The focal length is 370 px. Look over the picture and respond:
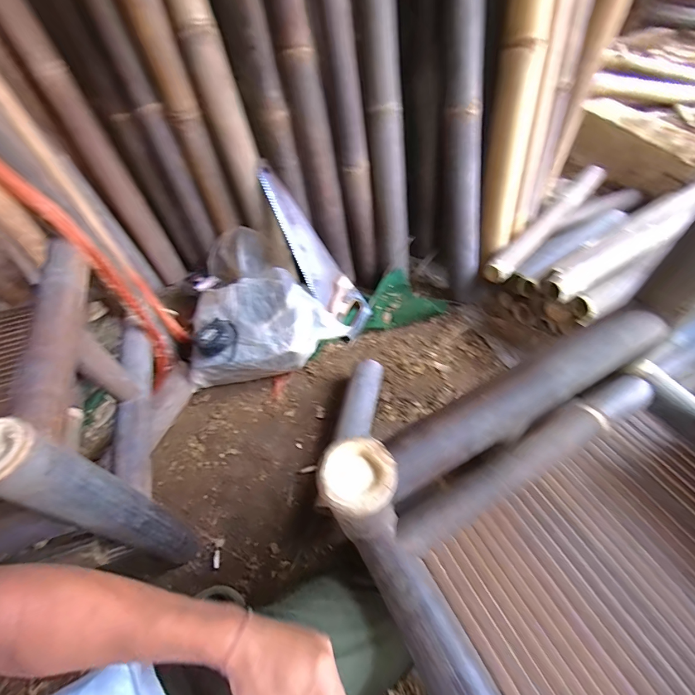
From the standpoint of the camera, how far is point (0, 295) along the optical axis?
688mm

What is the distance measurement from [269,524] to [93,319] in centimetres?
78.0

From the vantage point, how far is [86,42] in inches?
32.07

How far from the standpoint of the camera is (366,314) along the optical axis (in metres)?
1.051

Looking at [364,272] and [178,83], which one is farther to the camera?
[364,272]

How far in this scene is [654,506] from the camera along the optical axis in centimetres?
45.7

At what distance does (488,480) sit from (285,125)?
0.864 m

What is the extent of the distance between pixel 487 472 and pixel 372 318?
0.626 meters

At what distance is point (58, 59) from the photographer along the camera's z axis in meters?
0.880

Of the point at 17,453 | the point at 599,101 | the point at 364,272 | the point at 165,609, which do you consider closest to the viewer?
the point at 165,609

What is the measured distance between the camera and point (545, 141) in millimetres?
932

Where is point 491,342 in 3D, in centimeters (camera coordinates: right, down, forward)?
(38.5, -1.4, 99.7)

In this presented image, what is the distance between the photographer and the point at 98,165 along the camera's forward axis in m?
0.986

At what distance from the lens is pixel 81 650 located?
0.295m

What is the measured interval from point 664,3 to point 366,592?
253.3 centimetres

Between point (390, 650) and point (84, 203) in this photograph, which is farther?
point (84, 203)

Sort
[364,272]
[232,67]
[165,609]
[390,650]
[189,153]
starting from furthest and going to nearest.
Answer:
1. [364,272]
2. [189,153]
3. [232,67]
4. [390,650]
5. [165,609]

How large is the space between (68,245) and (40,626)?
526 millimetres

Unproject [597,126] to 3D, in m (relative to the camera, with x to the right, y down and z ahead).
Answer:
(0.797, -0.705, 1.189)

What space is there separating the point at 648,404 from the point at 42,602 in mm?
706

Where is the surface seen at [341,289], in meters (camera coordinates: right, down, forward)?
(-0.017, -0.158, 1.013)

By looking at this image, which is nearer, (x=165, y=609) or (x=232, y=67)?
(x=165, y=609)

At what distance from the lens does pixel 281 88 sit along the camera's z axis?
83.3cm
